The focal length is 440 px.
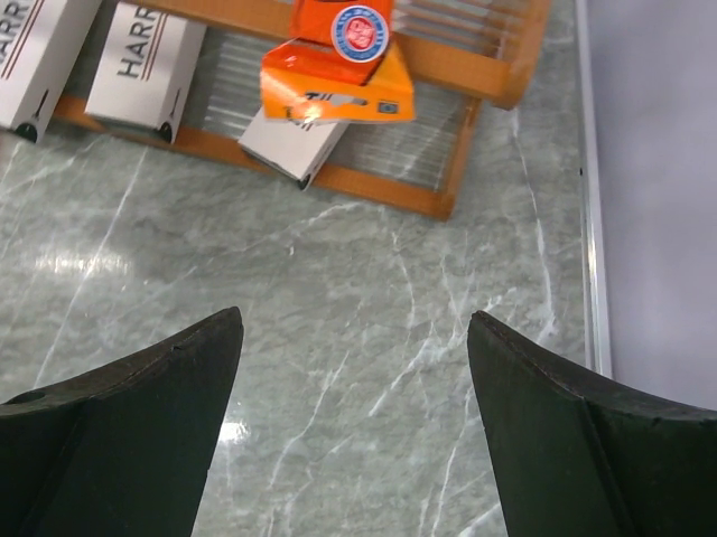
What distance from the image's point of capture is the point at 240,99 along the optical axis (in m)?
0.395

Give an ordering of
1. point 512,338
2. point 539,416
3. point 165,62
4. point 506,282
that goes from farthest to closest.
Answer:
point 506,282 → point 165,62 → point 512,338 → point 539,416

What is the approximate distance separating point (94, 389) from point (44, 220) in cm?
38.7

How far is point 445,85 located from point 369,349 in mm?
225

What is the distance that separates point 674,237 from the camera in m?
0.350

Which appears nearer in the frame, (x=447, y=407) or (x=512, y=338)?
(x=512, y=338)

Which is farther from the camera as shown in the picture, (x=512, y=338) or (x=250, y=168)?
(x=250, y=168)

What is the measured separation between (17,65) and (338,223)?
0.901ft

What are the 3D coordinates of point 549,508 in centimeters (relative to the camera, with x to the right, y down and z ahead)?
(3.4, 4.5, 8.1)

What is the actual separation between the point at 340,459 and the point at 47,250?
12.28 inches

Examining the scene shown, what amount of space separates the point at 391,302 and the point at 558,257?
0.156m

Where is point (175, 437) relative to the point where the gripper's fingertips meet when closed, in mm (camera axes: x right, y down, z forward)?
(-39, 21, -49)

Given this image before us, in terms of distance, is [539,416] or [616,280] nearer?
[539,416]

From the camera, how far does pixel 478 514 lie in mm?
372

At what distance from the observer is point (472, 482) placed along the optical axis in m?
0.374

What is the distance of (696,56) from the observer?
327 millimetres

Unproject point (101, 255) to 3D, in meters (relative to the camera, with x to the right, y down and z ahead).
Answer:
(-0.232, -0.009, 0.381)

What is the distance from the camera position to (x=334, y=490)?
0.369m

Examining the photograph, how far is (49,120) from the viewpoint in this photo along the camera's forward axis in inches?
14.18

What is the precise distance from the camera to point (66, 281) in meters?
0.378

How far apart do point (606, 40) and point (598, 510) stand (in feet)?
1.587

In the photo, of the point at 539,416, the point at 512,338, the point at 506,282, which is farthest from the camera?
the point at 506,282

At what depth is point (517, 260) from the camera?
0.392 metres

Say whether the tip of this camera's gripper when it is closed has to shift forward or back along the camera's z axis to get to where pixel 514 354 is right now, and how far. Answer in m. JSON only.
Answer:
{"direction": "back", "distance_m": 0.048}

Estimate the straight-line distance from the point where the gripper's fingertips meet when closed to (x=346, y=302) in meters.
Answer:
0.235

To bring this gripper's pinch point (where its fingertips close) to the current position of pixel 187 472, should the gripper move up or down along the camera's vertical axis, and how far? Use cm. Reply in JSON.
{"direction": "down", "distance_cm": 3.2}

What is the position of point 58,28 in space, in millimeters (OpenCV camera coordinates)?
(-242, -187, 342)
